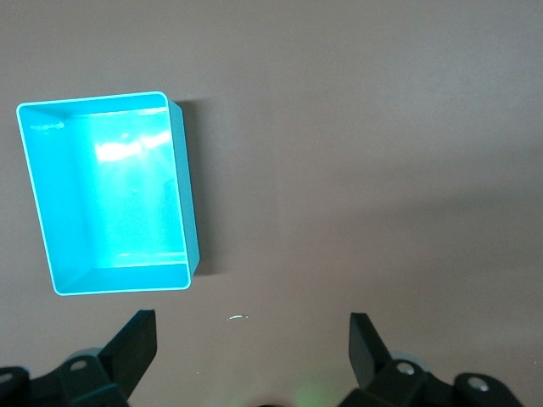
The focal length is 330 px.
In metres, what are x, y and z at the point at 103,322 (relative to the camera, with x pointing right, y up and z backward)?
(-0.355, -0.241, -0.681)

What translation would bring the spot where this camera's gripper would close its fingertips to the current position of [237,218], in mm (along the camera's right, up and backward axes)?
(-61, 41, -468)

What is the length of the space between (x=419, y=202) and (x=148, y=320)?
57.9 centimetres

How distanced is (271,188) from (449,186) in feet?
1.090

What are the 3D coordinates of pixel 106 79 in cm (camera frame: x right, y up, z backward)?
(-30.4, 23.2, -59.2)

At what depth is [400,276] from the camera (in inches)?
25.35

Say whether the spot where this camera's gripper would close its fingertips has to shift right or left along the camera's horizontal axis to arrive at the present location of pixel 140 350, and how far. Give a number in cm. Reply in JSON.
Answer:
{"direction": "left", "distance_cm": 4.5}

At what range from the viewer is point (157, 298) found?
66.8 cm

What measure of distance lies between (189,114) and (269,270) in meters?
0.333

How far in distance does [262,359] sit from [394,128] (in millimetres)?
530

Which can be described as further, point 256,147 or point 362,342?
point 256,147

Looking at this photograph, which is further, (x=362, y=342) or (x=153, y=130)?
(x=153, y=130)

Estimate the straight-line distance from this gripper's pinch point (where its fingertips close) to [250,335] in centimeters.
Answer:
55.2

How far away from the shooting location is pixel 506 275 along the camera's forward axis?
63.8cm

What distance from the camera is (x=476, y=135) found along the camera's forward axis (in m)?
0.591

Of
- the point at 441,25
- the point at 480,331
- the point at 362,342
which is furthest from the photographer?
the point at 480,331

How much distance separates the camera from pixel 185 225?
0.568m

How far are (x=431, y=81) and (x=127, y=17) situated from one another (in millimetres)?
547

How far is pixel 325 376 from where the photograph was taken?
689 mm

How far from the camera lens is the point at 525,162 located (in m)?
0.598

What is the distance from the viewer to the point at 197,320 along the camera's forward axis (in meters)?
0.674

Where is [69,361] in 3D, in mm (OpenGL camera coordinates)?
(-67, -50, -106)

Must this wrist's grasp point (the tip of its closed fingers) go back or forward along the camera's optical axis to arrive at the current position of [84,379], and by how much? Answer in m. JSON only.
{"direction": "back", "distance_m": 0.065}

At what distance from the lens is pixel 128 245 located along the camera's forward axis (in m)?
0.650

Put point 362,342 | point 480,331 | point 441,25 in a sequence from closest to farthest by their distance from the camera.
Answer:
point 362,342 < point 441,25 < point 480,331

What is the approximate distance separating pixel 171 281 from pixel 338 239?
0.317 meters

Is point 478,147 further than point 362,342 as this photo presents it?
Yes
